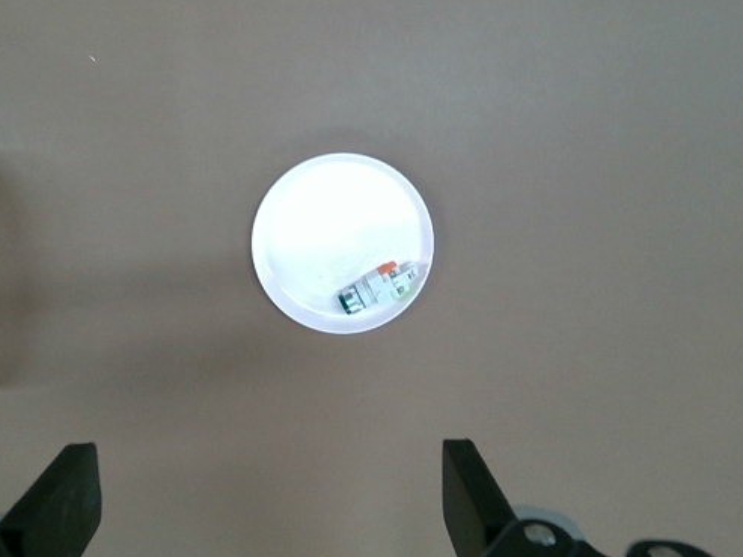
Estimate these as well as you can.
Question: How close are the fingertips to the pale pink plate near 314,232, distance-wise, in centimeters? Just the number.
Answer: 44.9

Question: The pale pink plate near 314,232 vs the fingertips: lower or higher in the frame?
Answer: higher

